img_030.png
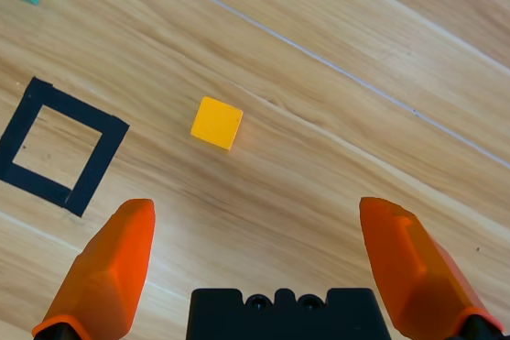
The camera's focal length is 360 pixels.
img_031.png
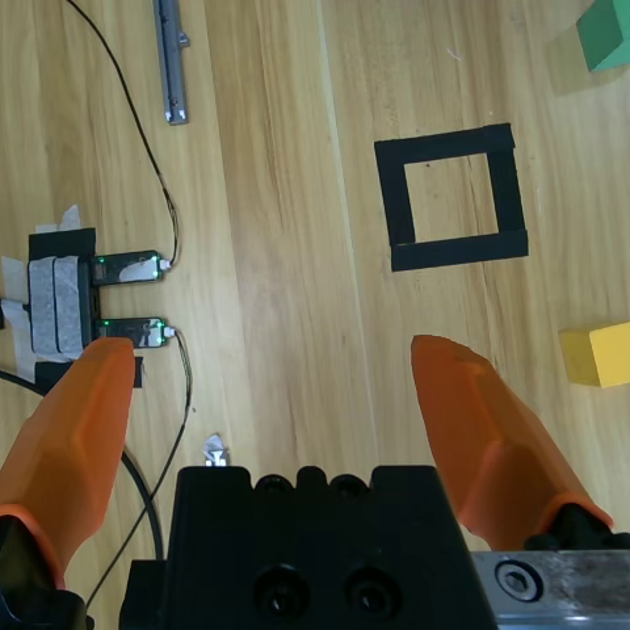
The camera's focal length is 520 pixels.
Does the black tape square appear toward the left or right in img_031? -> right
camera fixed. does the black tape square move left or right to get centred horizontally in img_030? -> right
